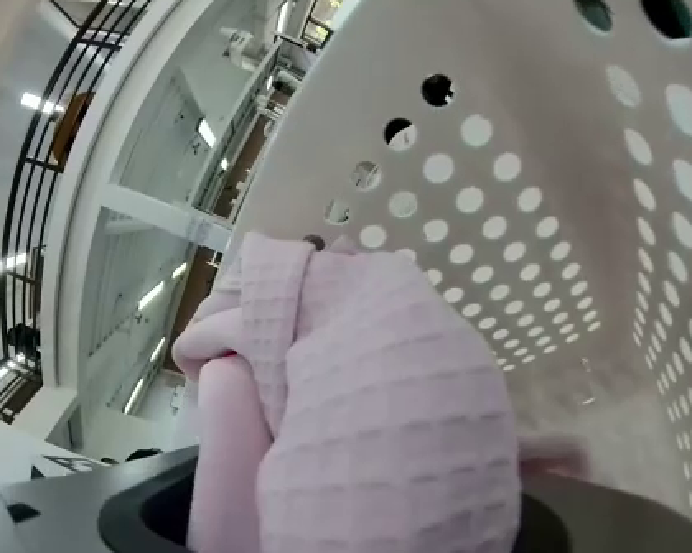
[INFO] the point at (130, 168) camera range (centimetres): 217
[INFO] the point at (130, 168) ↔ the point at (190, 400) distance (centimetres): 322
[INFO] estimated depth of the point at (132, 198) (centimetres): 192
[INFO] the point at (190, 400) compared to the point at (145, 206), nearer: point at (190, 400)
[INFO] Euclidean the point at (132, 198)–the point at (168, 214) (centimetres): 41
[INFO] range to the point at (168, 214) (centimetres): 205
